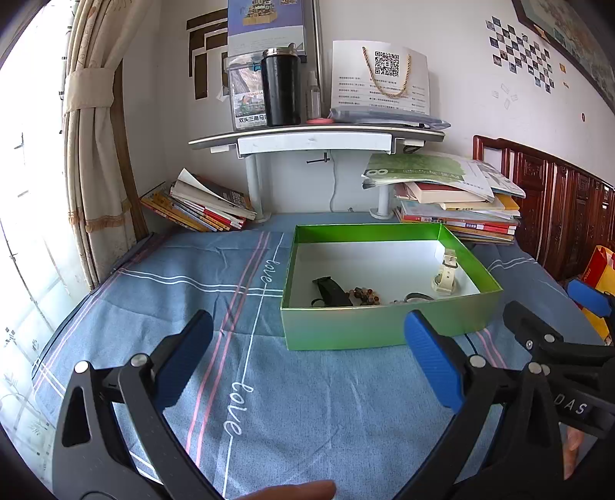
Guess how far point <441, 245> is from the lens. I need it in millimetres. 398
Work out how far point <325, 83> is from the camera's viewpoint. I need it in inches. 19.6
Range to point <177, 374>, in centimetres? 7.0
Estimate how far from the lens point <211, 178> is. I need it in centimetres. 66.4
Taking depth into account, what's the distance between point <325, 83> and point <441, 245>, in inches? 18.4
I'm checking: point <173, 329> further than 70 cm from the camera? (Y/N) N
